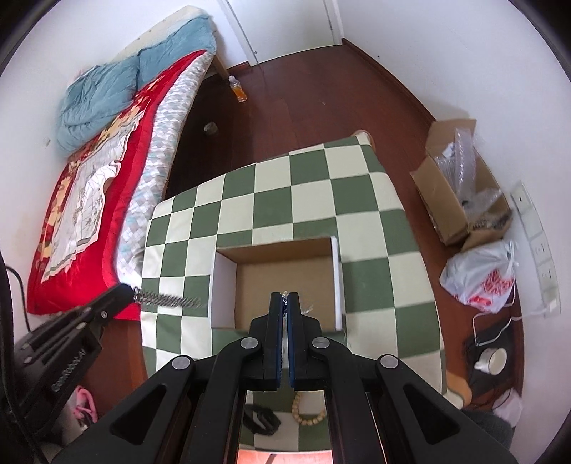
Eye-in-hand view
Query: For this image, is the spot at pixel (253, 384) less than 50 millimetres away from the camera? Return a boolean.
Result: False
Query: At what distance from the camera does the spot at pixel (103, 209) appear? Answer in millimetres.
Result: The camera is 504 millimetres from the spot at pixel (103, 209).
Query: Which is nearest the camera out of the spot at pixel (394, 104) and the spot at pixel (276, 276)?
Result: The spot at pixel (276, 276) is nearer.
